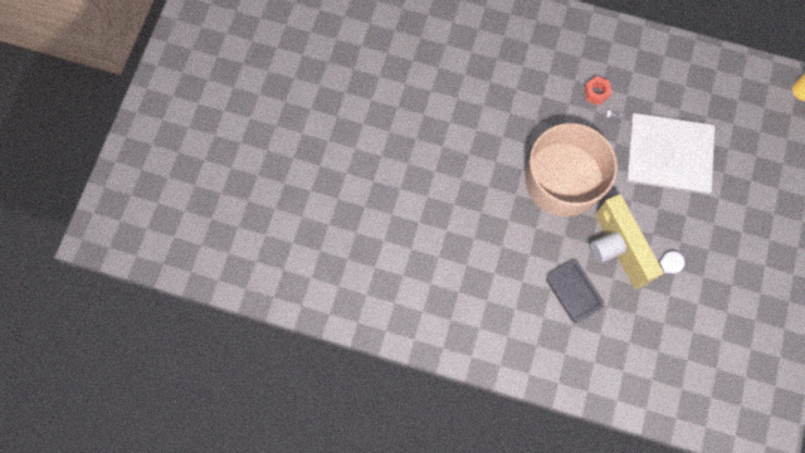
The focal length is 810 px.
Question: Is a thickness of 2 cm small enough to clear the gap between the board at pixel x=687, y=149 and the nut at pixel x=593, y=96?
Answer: Yep

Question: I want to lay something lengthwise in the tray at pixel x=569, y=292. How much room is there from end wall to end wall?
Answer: Around 6 cm

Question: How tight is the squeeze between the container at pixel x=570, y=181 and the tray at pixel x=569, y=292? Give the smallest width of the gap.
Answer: Around 6 cm

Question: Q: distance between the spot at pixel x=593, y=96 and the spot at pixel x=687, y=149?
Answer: Around 15 cm

